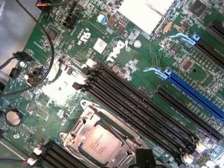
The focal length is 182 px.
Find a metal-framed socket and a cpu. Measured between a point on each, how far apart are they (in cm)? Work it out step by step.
Metal-framed socket: pixel (76, 131), depth ≈ 23.0 cm
Cpu: pixel (100, 141), depth ≈ 22.4 cm
Gap in the image plane ≈ 3.2 cm
Depth gap = 23.0 − 22.4 = 0.6 cm
Straight-line distance = √(gap in the image plane² + depth gap²) = √(3.2² + 0.6²) = 3.3 cm
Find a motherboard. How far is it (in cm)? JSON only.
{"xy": [167, 84], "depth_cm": 20.1}
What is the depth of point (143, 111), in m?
0.21
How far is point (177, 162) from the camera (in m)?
0.21
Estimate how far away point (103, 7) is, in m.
0.19
